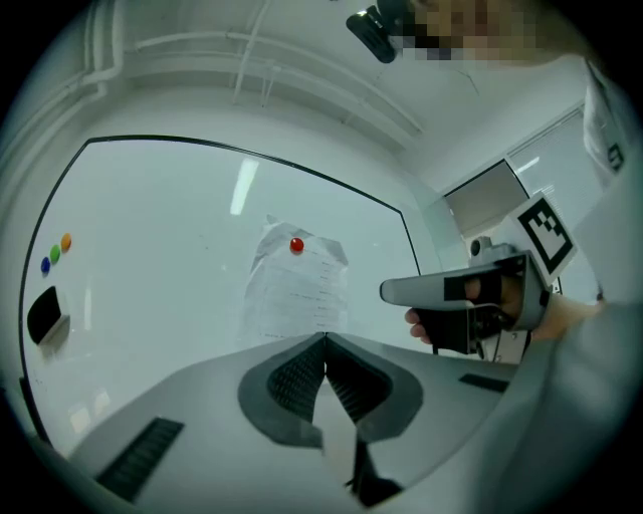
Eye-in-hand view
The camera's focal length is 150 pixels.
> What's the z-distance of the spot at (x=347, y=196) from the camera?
approximately 19 inches
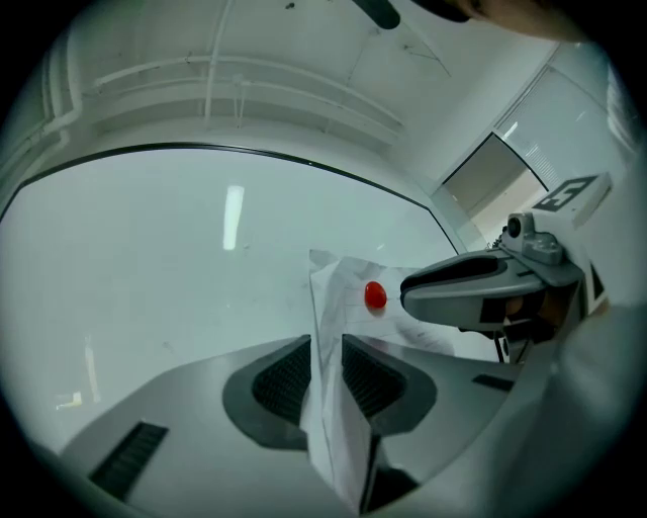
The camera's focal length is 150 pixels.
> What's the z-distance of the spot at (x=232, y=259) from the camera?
approximately 4 inches
